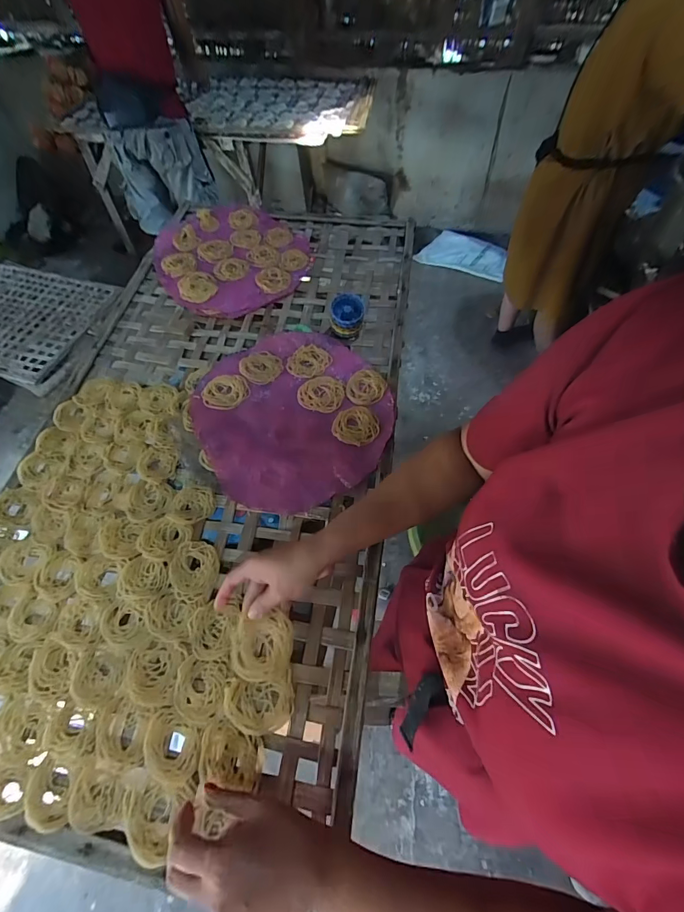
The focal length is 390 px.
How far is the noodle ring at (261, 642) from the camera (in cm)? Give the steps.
Edge pixels: (277, 611), (276, 682)
True span ~ 8.6 cm
Span in pixels = sqrt((277 - 276)**2 + (682 - 611)**2) = 71 px
Distance = focal length * true span / span in pixels = 390 * 8.6 / 71 = 47.2 cm
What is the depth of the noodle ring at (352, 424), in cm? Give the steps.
Edge pixels: (331, 428), (379, 428)
True span ~ 7.9 cm
Span in pixels = 379 - 331 = 48 px
Distance = focal length * true span / span in pixels = 390 * 7.9 / 48 = 64.2 cm
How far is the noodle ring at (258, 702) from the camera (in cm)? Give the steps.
Edge pixels: (223, 702), (293, 702)
True span ~ 8.0 cm
Span in pixels = 293 - 223 = 70 px
Distance = focal length * true span / span in pixels = 390 * 8.0 / 70 = 44.6 cm
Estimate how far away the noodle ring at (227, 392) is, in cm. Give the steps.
Edge pixels: (200, 392), (249, 392)
True span ~ 8.4 cm
Span in pixels = 249 - 200 = 49 px
Distance = focal length * true span / span in pixels = 390 * 8.4 / 49 = 66.9 cm
